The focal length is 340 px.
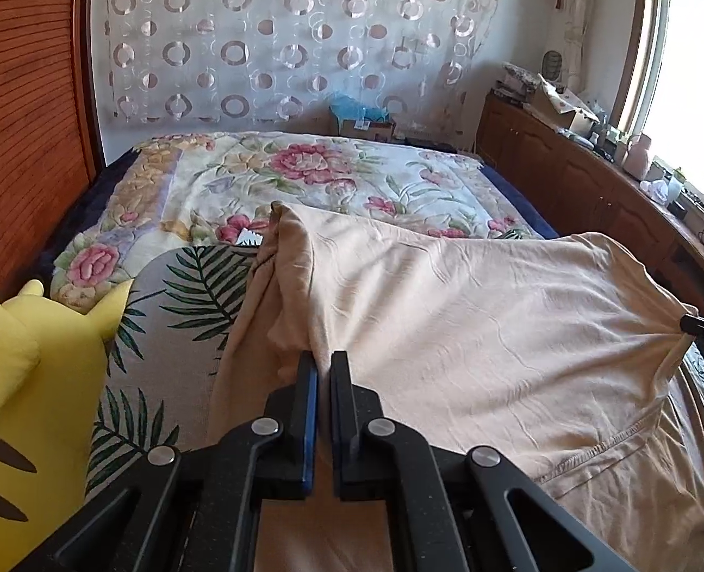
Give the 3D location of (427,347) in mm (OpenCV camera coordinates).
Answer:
(49, 40, 213)

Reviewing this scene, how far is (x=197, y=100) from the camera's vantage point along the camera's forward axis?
147.8 centimetres

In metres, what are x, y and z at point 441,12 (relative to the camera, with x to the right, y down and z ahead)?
(0.543, -1.517, 1.374)

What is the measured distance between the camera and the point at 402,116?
5.931ft

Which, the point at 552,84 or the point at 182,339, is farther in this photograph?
the point at 552,84

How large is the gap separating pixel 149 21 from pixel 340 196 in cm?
149.3

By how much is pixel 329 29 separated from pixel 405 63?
0.470 metres

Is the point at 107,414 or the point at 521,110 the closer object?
the point at 107,414

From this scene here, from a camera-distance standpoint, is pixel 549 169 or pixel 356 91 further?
pixel 356 91

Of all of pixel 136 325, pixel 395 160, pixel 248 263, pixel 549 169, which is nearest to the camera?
pixel 136 325

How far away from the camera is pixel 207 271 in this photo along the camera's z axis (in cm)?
23.7

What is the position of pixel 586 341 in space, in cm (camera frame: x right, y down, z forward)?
(20.4, 4.8, 23.6)

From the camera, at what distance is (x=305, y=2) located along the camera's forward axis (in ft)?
4.102

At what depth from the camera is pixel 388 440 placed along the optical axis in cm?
7.4

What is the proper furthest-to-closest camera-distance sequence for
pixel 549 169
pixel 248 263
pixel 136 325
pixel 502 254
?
pixel 549 169, pixel 502 254, pixel 248 263, pixel 136 325

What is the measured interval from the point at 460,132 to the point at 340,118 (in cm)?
85.4

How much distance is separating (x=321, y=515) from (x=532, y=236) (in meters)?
1.036

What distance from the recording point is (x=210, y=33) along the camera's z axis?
1.242 m

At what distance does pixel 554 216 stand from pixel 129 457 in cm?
182.7

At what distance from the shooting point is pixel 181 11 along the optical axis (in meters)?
1.100

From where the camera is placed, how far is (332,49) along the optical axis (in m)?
1.474

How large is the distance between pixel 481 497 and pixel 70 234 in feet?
2.538

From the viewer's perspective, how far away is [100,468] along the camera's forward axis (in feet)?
0.391
